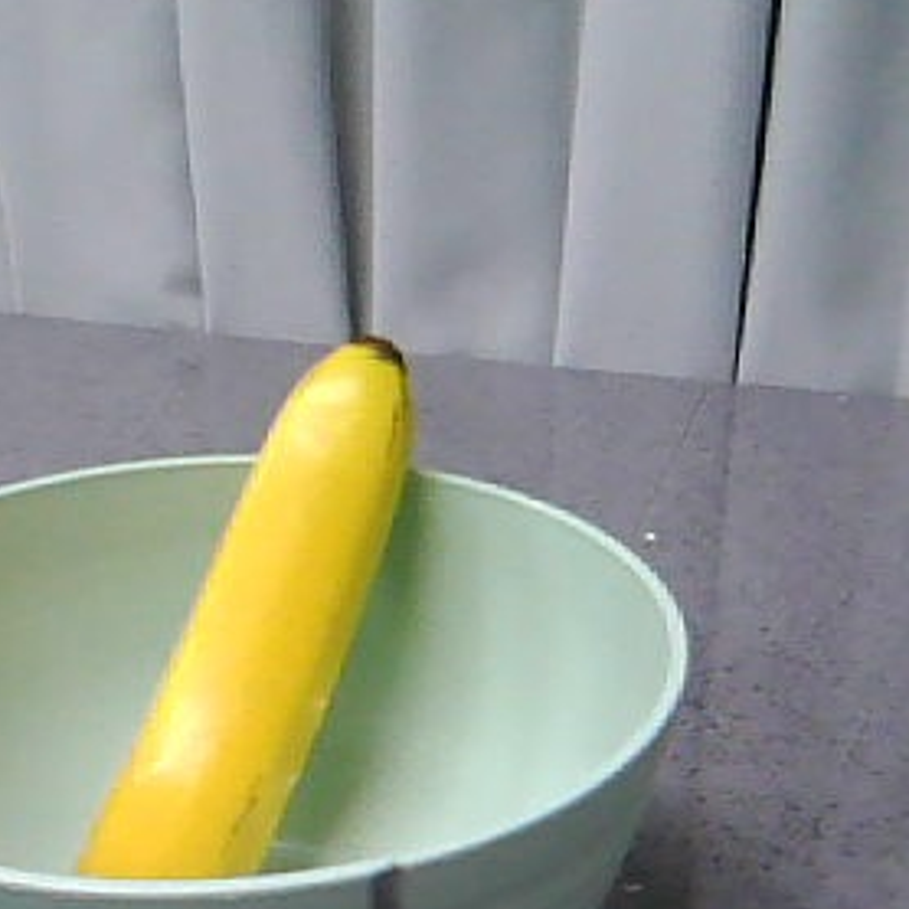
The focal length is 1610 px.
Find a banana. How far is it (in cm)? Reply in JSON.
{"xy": [197, 802], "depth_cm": 36.7}
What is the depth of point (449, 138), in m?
0.801
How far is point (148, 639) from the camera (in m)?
0.437
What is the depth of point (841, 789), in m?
0.469
